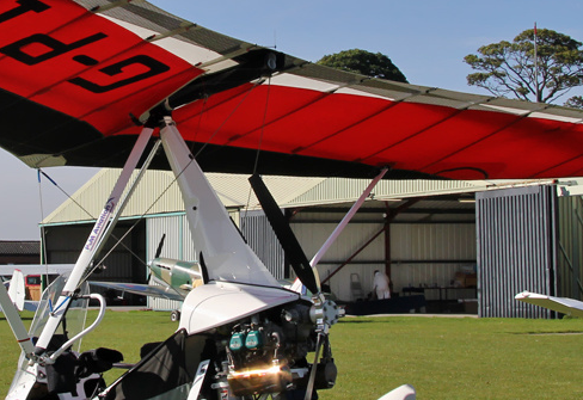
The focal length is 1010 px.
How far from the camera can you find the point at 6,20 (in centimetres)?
542

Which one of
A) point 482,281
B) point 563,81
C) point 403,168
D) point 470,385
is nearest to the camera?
point 403,168

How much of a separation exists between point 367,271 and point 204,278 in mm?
32687

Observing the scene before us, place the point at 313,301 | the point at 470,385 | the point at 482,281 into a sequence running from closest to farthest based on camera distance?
the point at 313,301 → the point at 470,385 → the point at 482,281

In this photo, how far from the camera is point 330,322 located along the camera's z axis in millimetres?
5685

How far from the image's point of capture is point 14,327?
6.51 metres

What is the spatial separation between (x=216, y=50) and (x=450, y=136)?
2736 millimetres

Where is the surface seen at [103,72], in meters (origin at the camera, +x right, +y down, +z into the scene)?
(-1.15, -0.78, 6.05)

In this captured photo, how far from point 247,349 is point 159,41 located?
1.76 metres

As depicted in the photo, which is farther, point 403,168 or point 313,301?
point 403,168

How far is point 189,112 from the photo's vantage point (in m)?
6.91

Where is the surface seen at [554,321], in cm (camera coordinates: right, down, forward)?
(716, 331, 2934)

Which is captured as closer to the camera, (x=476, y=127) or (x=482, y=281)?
(x=476, y=127)

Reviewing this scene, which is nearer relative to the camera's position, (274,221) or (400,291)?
(274,221)

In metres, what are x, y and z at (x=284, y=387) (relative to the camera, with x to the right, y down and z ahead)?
(-0.05, 1.01, 5.59)

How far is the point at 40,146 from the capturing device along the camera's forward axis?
7.73m

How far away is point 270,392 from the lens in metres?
5.56

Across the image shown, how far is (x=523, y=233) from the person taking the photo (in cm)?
3221

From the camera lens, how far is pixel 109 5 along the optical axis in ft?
16.4

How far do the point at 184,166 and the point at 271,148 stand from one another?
181 cm

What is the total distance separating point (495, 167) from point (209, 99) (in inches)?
127

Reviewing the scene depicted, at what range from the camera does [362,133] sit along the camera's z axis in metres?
7.56

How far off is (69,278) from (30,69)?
1425 mm
